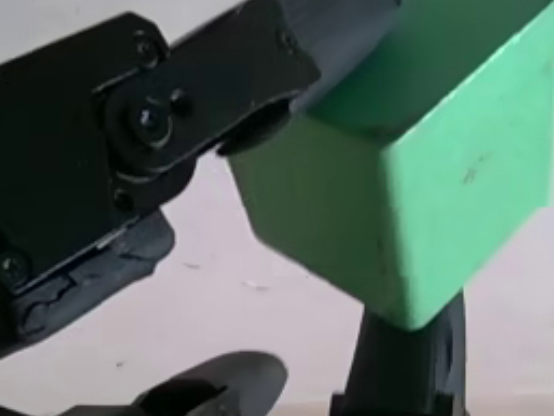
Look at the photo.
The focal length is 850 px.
deeper of the spot at pixel column 225, row 285 and the spot at pixel column 477, row 343 = spot at pixel column 477, row 343
distance from camera to the spot at pixel column 186, row 315 (cm) = 54.6
Euclidean distance the spot at pixel column 477, row 343 to the spot at pixel column 328, row 289 (cm) = 15.3
the spot at pixel column 328, row 289 depth estimate (cm) = 53.8
range to the spot at pixel column 210, row 337 (cm) = 56.9
camera-to-spot at pixel column 475, row 289 distance (cm) = 56.3
the spot at pixel column 80, row 358 depth (cm) = 57.9
